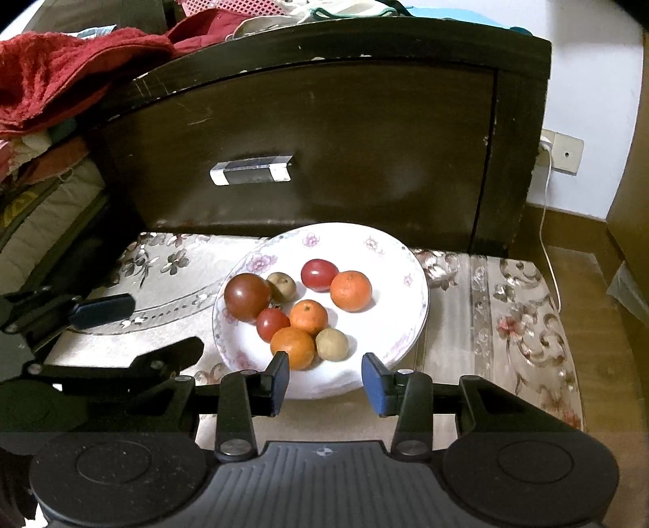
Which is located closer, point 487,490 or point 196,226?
point 487,490

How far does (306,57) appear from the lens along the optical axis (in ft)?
0.62

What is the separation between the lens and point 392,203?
0.28m

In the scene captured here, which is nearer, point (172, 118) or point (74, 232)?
point (172, 118)

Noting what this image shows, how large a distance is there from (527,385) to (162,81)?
1.412 feet

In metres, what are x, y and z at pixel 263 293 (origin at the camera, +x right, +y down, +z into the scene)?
(-0.051, 0.006, 0.241)

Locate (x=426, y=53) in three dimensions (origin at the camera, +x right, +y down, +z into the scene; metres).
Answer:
(0.075, -0.173, 0.164)

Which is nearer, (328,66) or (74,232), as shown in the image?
(328,66)

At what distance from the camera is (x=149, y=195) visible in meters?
0.35

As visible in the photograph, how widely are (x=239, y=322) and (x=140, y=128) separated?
10.26 inches

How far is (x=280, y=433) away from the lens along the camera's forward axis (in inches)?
7.87

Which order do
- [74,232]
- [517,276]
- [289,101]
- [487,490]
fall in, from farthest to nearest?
[74,232]
[517,276]
[289,101]
[487,490]

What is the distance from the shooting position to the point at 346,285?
9.55 inches

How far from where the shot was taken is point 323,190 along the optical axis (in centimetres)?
29.0

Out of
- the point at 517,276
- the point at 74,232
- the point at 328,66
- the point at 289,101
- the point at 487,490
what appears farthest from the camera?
the point at 74,232

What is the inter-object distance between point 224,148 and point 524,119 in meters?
0.28

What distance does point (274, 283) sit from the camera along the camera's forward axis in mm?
261

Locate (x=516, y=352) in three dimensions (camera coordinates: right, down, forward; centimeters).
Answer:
(15.6, 5.4, 20.6)

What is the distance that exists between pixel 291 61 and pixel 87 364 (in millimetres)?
372

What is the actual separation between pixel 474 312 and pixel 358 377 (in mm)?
124

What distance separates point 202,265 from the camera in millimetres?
338

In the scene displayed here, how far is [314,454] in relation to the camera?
0.178 feet

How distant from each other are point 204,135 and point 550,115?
655 millimetres
